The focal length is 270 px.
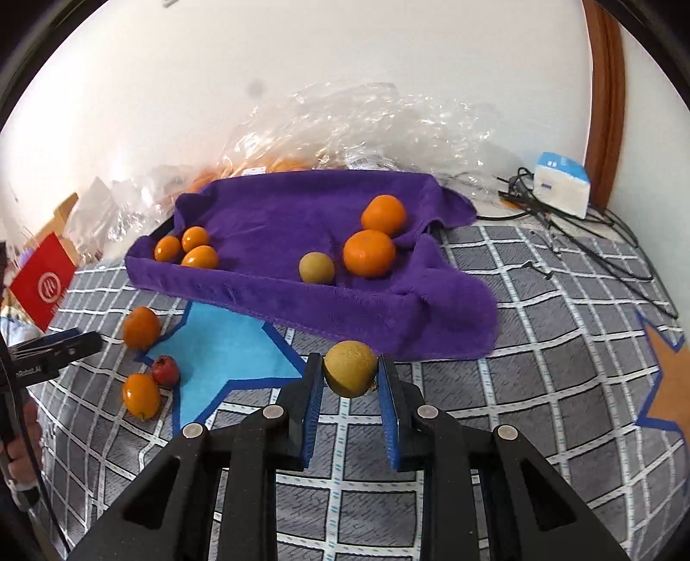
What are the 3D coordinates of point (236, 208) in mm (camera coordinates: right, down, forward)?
(-164, -122, 342)

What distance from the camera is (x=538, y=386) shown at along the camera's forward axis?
0.128 m

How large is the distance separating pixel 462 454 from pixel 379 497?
0.074 m

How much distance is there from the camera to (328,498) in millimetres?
103

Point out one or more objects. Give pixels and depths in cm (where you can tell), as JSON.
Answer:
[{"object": "small red fruit", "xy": [165, 369], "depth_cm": 15.0}, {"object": "white-and-blue box", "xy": [561, 183], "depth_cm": 25.7}, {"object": "purple towel", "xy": [276, 215], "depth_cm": 30.5}, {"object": "blue star mat", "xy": [224, 350], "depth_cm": 17.7}, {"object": "orange star mat", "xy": [669, 384]}, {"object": "yellow-green round fruit", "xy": [349, 373], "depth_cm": 10.6}]

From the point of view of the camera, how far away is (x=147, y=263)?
8.30 inches

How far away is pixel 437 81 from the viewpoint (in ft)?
1.057

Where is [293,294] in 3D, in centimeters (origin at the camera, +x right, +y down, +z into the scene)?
(-3.7, 0.0, 16.6)

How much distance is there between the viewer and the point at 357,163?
0.328 m

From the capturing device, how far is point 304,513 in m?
0.096

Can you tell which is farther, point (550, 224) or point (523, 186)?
point (523, 186)

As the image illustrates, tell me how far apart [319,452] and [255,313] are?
4.31 inches

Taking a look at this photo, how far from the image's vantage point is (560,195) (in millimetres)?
267

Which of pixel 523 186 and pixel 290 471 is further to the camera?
pixel 523 186

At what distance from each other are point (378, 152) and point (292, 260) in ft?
0.668

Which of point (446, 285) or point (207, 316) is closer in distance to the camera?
point (446, 285)

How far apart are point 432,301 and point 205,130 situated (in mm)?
557

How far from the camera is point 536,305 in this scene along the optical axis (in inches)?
6.62
